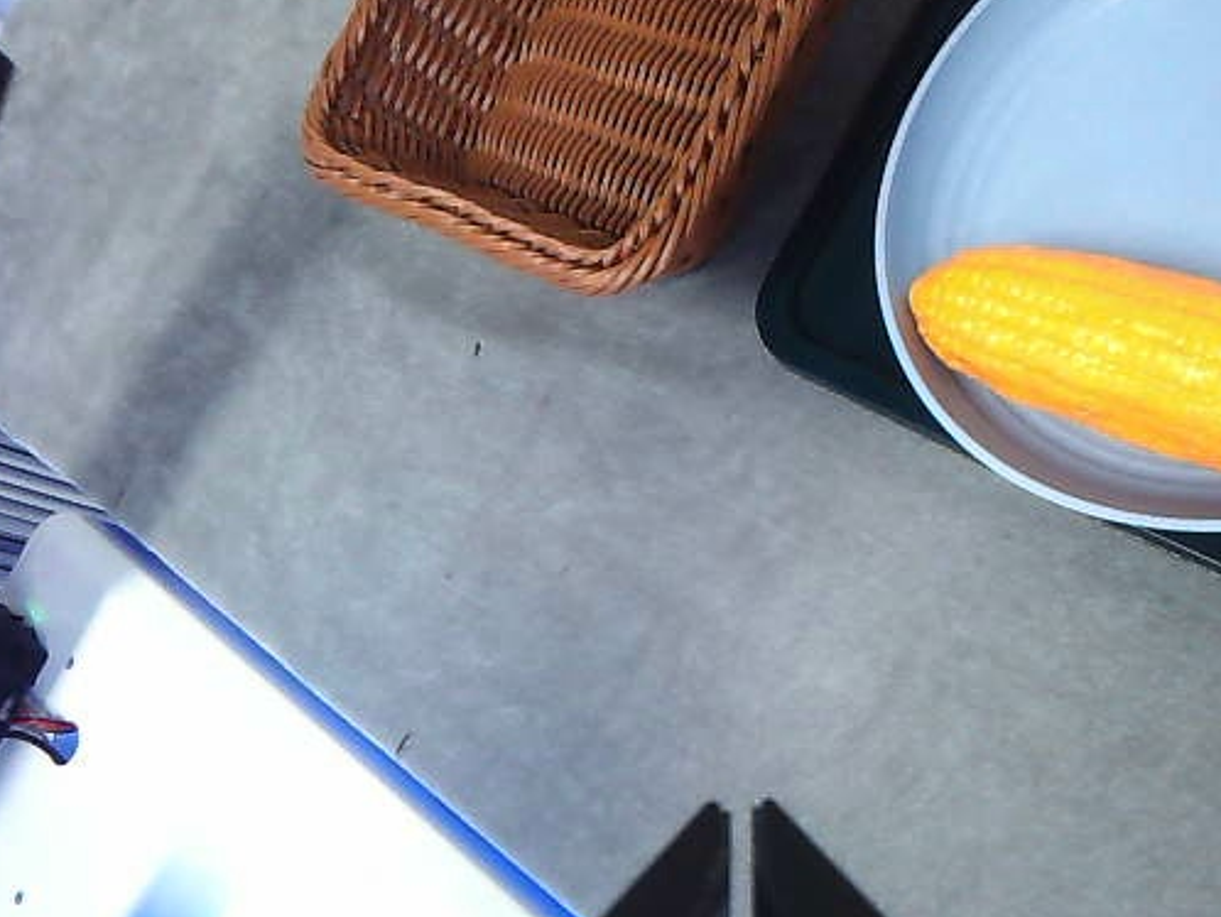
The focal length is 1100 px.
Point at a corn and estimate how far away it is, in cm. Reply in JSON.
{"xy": [1192, 369], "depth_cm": 27.3}
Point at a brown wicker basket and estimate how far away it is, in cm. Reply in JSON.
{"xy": [565, 128], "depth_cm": 42.8}
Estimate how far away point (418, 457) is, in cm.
44.3
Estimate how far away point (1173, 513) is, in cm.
28.8
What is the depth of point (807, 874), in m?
0.10
